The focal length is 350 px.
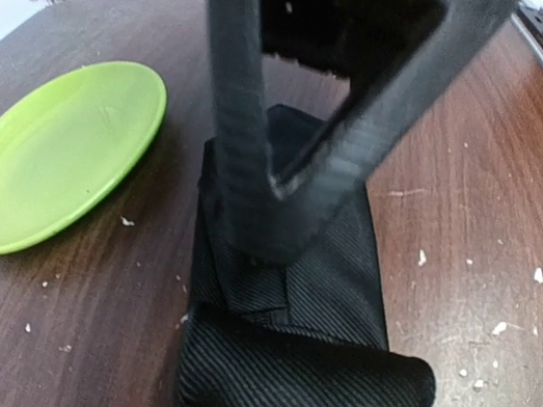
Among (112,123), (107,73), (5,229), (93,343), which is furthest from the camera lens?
(107,73)

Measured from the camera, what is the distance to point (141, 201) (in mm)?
157

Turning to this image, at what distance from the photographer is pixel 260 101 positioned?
0.209ft

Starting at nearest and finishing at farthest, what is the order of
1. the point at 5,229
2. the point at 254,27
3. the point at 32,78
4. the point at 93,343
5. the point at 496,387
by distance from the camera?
the point at 254,27 → the point at 496,387 → the point at 93,343 → the point at 5,229 → the point at 32,78

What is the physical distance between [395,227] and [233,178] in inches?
3.48

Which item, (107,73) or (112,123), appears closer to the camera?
(112,123)

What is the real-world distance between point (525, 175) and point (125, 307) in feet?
0.635

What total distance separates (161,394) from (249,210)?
79 mm

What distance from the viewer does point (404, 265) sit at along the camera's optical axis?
124 millimetres

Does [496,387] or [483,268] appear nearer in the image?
[496,387]

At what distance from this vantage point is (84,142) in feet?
0.611

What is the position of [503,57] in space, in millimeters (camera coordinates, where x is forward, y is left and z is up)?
(217, -180, 118)

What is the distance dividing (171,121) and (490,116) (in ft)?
0.609

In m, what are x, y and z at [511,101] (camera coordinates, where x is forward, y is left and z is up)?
(0.182, -0.153, 0.067)

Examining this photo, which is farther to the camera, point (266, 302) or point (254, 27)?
point (266, 302)

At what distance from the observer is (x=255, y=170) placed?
0.221 feet

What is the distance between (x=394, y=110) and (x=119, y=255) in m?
0.123

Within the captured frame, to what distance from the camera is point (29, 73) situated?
284 millimetres

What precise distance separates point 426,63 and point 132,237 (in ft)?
0.430

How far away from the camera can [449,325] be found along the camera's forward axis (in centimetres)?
10.6

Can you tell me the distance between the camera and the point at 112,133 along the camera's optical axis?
18.5 centimetres

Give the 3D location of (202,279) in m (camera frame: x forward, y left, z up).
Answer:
(0.122, 0.025, -0.027)

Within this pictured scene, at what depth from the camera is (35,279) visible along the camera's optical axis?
0.444 feet
